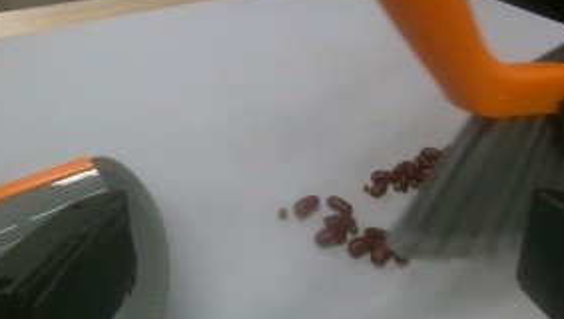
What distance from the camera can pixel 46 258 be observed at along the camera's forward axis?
0.066 meters

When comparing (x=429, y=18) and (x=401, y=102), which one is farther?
(x=401, y=102)

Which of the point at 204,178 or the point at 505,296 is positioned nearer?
the point at 505,296

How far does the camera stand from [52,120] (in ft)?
0.872

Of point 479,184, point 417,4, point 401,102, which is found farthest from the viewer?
point 401,102

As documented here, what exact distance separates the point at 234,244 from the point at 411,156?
0.136 meters

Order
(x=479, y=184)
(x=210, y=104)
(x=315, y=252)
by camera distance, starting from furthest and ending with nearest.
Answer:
(x=210, y=104) → (x=315, y=252) → (x=479, y=184)

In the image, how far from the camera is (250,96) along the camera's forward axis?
31.3 cm

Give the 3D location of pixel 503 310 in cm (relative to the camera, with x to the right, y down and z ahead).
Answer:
(10.2, 7.0, 19.6)

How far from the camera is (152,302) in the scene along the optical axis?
0.145 m

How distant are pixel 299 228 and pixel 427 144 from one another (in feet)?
0.405

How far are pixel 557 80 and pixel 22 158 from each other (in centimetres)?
25.4

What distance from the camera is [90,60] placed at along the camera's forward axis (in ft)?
1.066

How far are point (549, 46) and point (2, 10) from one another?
1.415 m

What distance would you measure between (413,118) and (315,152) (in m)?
0.091

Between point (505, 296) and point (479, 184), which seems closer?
point (479, 184)

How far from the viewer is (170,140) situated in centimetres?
26.4

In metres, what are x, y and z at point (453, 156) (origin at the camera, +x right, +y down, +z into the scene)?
(0.064, -0.001, 0.160)

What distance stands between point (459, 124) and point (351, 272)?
0.170 meters

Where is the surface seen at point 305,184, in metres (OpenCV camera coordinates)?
(0.014, 0.015, 0.248)

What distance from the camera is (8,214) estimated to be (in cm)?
19.9

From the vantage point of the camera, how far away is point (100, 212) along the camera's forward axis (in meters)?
0.081

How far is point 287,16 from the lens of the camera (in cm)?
43.7
